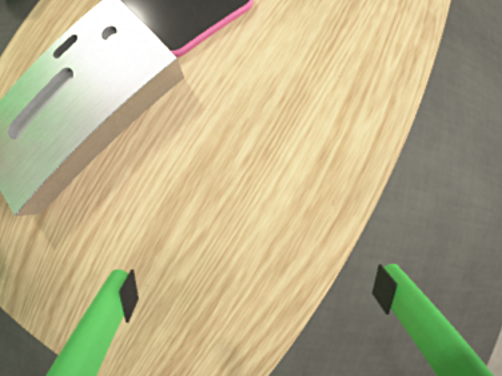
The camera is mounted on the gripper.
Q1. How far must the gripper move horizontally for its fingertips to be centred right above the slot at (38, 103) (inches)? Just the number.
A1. 5.8

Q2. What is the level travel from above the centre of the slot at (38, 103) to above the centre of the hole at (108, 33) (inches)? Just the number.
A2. 2.3

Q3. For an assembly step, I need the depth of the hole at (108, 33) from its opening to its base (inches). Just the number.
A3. 0.2

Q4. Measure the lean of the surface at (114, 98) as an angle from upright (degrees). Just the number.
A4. 89

